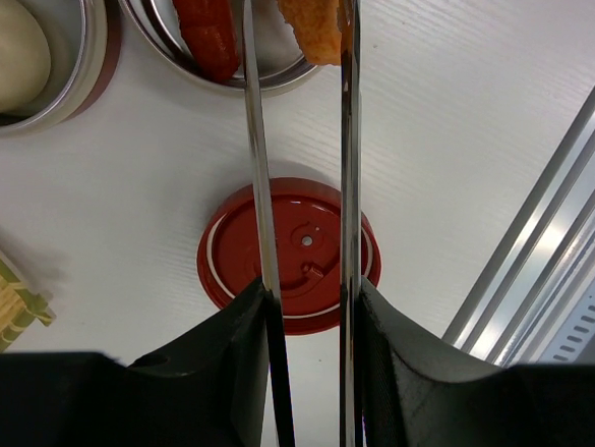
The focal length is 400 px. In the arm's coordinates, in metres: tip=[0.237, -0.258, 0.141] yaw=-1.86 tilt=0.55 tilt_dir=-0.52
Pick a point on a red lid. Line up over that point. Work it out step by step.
Red lid: at (306, 204)
Where the gripper would land: (289, 212)
Gap right in the image ≈ 0.011 m
Gap up in the image ≈ 0.006 m
Image right, in the arm's axes = (cos(yaw), sin(yaw)) = (cos(-1.86), sin(-1.86)) = (-0.285, -0.958)
Image up, in the arm's axes = (-sin(yaw), cos(yaw)) = (0.958, -0.285)
Move = gap right × image right + gap up × image up = 0.011 × (-0.285, -0.958) + 0.006 × (0.958, -0.285) = (0.003, -0.012) m
Target = tip + move = (0.237, -0.258) + (0.003, -0.012) = (0.240, -0.270) m
Distance to move = √(0.003² + (-0.012)²) = 0.012 m
Lined up before the move (within 0.02 m)? 0.012 < 0.02, so yes
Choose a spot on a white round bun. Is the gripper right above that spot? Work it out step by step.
White round bun: at (12, 45)
Where the gripper would land: (289, 212)
Gap right in the image ≈ -0.128 m
Gap up in the image ≈ 0.091 m
Image right, in the arm's axes = (cos(yaw), sin(yaw)) = (cos(-1.86), sin(-1.86)) = (-0.285, -0.958)
Image up, in the arm's axes = (-sin(yaw), cos(yaw)) = (0.958, -0.285)
Move = gap right × image right + gap up × image up = -0.128 × (-0.285, -0.958) + 0.091 × (0.958, -0.285) = (0.124, 0.097) m
Target = tip + move = (0.237, -0.258) + (0.124, 0.097) = (0.361, -0.161) m
Distance to move = √(0.124² + 0.097²) = 0.157 m
Lined up (within 0.02 m)? 0.157 ≥ 0.02, so no
